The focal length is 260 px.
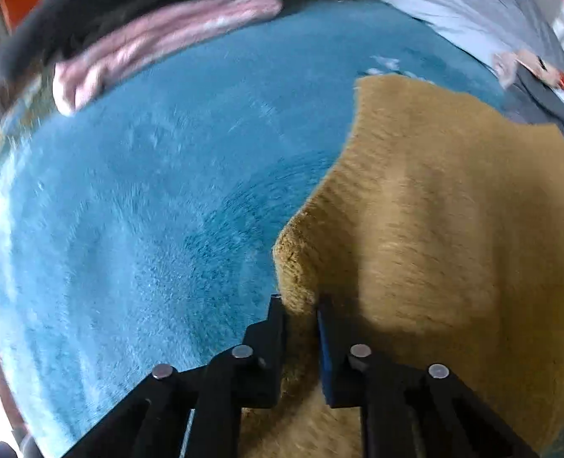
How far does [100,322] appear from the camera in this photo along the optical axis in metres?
0.118

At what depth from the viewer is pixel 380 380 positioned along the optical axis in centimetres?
6.0

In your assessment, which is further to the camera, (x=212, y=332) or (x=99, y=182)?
(x=99, y=182)

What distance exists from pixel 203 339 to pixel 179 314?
0.019m

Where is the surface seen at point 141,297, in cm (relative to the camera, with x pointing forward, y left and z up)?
(12.5, 7.9, -3.7)

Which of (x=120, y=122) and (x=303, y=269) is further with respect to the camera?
(x=120, y=122)

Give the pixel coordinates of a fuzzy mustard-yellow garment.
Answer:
(445, 221)

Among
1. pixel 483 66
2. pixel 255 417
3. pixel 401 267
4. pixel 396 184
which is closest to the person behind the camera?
pixel 255 417

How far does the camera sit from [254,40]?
0.761ft

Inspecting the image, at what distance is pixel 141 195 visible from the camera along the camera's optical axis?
5.94 inches

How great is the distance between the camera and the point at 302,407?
0.293 ft

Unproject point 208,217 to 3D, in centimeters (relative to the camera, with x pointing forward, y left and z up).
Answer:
(14.4, 4.2, 0.7)

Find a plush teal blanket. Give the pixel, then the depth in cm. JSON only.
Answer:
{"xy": [130, 200], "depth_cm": 15.0}

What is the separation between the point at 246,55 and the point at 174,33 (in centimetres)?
12.0

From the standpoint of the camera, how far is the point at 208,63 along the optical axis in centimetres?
21.1

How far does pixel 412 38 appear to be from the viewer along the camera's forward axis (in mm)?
261

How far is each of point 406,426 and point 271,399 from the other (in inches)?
1.54

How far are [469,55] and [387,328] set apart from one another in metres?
0.440

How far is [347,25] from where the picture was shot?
25.9 centimetres
